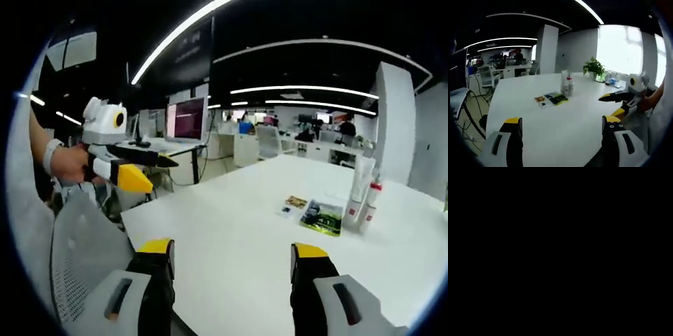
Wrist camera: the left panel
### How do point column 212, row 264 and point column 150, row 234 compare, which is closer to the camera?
Point column 212, row 264.

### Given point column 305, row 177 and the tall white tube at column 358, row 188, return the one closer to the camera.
The tall white tube at column 358, row 188.

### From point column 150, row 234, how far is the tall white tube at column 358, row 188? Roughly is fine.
20 inches.

